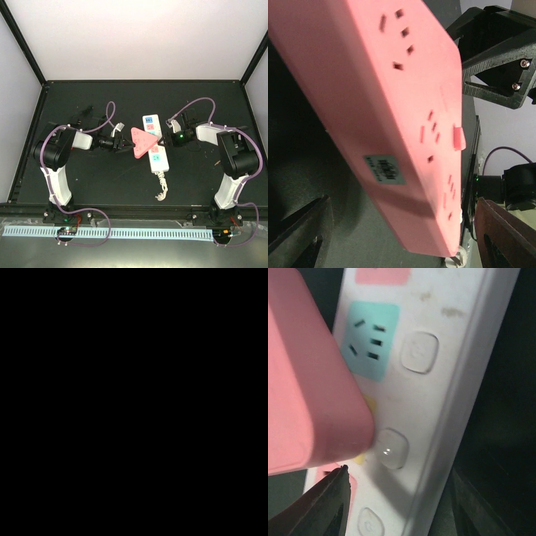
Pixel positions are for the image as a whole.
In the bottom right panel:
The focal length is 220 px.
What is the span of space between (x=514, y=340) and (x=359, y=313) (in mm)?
70

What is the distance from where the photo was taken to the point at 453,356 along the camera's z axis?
77mm

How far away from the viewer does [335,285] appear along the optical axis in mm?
162

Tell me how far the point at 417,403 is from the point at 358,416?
25 mm

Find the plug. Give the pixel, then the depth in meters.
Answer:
[285, 391], 0.087 meters

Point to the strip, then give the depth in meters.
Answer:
(441, 380), 0.080 meters

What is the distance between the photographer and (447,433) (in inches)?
3.38

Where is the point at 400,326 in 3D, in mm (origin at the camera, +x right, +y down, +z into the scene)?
(-1, -31, 90)

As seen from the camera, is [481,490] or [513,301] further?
[513,301]

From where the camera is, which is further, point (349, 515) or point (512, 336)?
point (349, 515)

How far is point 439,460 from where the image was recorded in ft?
0.290

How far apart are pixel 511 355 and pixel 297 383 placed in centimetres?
8.6

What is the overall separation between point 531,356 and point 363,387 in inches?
2.85

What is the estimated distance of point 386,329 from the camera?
9.5cm

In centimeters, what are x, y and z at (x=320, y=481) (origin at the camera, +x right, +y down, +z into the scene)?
(-2.9, 2.8, 7.6)

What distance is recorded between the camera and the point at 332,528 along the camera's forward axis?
79 mm

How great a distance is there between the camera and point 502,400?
0.308 ft

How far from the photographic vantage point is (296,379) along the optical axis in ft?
0.272
